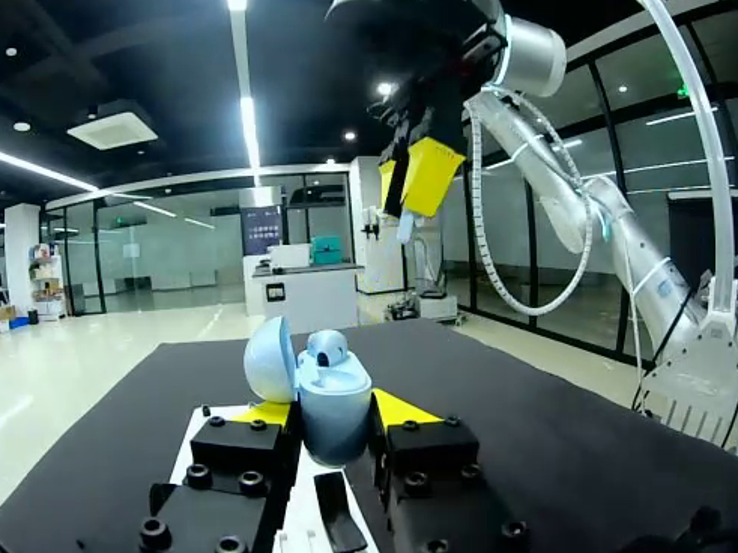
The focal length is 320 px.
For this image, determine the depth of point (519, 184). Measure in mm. 2804 millimeters.
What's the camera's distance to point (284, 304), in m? 2.481 meters.
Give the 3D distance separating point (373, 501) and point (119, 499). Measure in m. 0.226 meters.
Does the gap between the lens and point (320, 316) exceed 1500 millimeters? Yes.
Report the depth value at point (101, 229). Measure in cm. 390.7 centimeters.
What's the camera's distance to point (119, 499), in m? 0.158 meters.
